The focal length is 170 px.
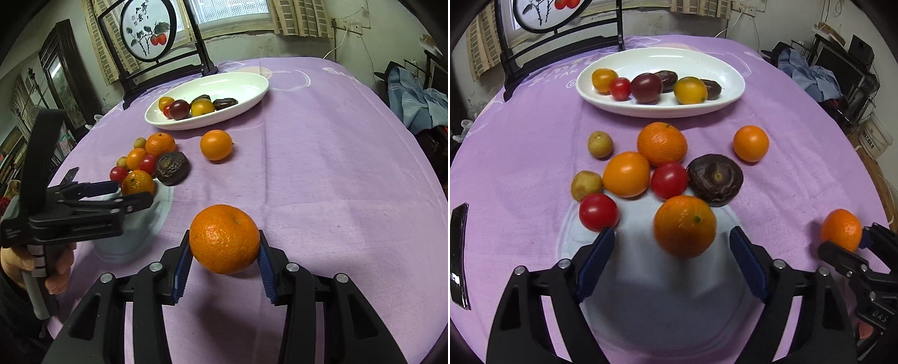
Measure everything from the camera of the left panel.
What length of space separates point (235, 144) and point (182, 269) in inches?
7.08

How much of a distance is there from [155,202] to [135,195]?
0.140 ft

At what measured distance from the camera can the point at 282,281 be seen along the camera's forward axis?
0.068 meters

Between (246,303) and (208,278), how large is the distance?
0.037 m

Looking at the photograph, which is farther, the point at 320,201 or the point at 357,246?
the point at 320,201

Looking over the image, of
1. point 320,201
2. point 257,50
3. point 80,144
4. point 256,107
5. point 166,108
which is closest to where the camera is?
point 320,201

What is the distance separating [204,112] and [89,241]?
0.256m

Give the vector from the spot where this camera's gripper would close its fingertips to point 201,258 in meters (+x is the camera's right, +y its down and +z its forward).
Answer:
(-0.015, 0.002, -0.035)

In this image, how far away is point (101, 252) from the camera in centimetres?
16.2

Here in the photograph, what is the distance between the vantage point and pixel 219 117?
0.761 feet

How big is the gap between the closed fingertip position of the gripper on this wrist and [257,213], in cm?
4.1

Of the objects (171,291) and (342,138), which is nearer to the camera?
(171,291)

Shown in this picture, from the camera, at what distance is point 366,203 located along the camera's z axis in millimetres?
123

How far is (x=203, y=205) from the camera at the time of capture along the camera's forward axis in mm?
174

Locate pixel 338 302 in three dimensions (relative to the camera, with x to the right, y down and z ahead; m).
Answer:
(0.046, 0.045, 0.047)

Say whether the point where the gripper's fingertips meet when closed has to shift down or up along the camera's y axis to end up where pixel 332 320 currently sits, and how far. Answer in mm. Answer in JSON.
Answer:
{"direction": "down", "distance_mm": 17}

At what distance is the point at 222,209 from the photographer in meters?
0.103

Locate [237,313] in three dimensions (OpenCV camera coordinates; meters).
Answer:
(0.009, 0.090, 0.103)

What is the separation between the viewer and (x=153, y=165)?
0.211 metres

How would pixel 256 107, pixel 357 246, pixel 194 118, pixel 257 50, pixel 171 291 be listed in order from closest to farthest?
pixel 171 291 < pixel 357 246 < pixel 194 118 < pixel 256 107 < pixel 257 50

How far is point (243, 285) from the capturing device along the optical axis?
4.57 inches

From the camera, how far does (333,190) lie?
142 millimetres

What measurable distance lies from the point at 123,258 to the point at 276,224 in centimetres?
16.3

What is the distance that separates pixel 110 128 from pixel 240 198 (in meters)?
0.491

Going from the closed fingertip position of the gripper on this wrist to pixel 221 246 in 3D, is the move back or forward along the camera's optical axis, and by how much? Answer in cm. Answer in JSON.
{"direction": "back", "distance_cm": 4.0}

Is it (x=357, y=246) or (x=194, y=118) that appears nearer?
(x=357, y=246)

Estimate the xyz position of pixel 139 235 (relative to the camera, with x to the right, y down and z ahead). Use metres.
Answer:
(-0.094, 0.049, 0.169)
